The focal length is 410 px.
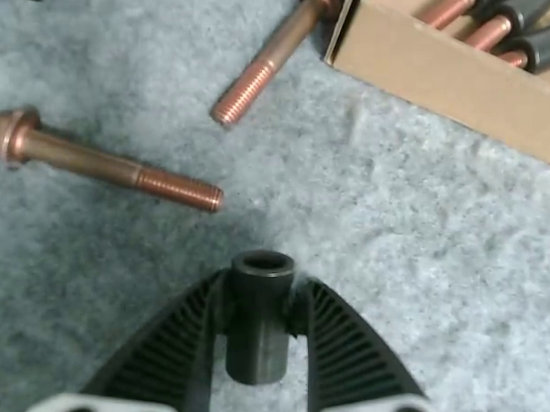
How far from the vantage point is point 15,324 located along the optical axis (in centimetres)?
12.6

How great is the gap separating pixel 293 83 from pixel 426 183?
65mm

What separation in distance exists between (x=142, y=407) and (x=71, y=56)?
129mm

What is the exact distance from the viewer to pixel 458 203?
6.23 inches

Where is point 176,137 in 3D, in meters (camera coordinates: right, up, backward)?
(-0.035, 0.025, -0.148)

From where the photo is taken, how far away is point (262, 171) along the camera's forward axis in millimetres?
149

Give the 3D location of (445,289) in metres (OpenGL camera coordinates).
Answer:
(0.062, -0.030, -0.148)

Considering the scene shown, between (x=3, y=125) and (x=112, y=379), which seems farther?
(x=3, y=125)

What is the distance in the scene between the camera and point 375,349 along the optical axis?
9.0 cm

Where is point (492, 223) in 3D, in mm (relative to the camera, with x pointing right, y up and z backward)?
(85, -7, -158)

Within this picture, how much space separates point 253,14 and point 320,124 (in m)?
0.05

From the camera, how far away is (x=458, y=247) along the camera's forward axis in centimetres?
15.3

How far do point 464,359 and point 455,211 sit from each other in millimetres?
54

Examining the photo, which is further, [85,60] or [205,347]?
[85,60]

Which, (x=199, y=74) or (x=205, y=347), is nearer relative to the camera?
(x=205, y=347)

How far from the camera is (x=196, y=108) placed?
5.98 inches

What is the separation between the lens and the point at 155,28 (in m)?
0.16

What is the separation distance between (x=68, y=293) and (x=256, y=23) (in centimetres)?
12.1

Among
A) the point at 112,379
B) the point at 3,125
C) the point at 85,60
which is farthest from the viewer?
the point at 85,60

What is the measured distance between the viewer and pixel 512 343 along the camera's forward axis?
0.483 ft

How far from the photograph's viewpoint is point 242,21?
0.16m

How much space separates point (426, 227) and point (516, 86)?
57 millimetres

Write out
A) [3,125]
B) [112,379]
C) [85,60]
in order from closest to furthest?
[112,379], [3,125], [85,60]
